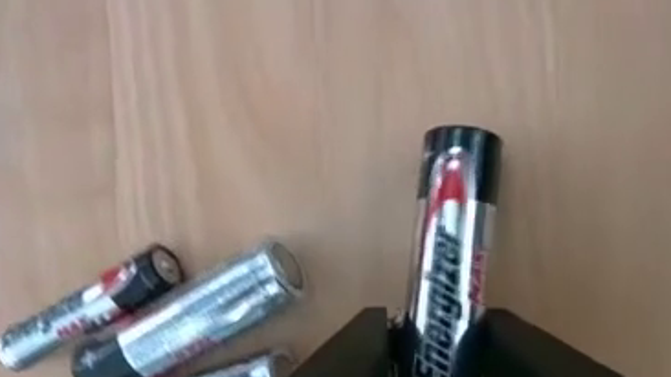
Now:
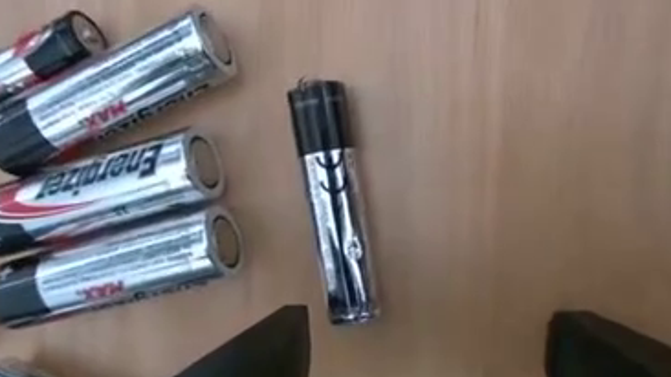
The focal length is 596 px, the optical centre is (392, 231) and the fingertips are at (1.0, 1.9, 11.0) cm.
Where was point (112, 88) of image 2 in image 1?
[197, 323]
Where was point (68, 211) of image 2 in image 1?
out of view
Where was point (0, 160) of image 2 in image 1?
out of view
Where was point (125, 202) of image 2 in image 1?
out of view
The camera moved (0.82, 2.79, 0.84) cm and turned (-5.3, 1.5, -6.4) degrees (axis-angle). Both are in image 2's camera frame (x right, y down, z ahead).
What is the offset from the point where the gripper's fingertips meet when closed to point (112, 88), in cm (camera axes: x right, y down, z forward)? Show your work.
Same point in image 1: (197, 323)
Lens distortion: small
Corrected for the turn = (197, 323) rotated by (5.3, -1.5, 6.4) degrees = (175, 245)
Disparity in y = 245 - 88 = 157 px
Pixels from centre = 245 - 231 = 14 px
Depth = (focal length * move down - pixels from centre * move ahead) / disparity = (596 * 2.79 - 14 * 0.84) / 157 = (1662.84 - 11.76) / 157 = 1651.08 / 157 = 10.5 cm
Right of the camera = (x - centre x) * depth / focal length = (112 - 392) * 10.5 / 596 = -4.9 cm
Down from the camera = (y - centre y) * depth / focal length = (88 - 231) * 10.5 / 596 = -2.5 cm
Offset = (right, down, depth) - fingertips = (-4.9, -2.5, 10.5) - (1.0, 1.9, 11.0) = (-5.9, -4.4, -0.5) cm
Would the fingertips close on that exact spot? no
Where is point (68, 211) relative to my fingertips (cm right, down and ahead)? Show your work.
Same point in image 1: out of view, so can't triangulate
Depth ~ 10.7 cm
Right of the camera = (x - centre x) * depth / focal length = (68 - 392) * 10.7 / 596 = -5.8 cm
Down from the camera = (y - centre y) * depth / focal length = (211 - 231) * 10.7 / 596 = -0.4 cm
Offset = (right, down, depth) - fingertips = (-5.8, -0.4, 10.7) - (1.0, 1.9, 11.0) = (-6.8, -2.3, -0.3) cm
Would the fingertips close on that exact spot? no
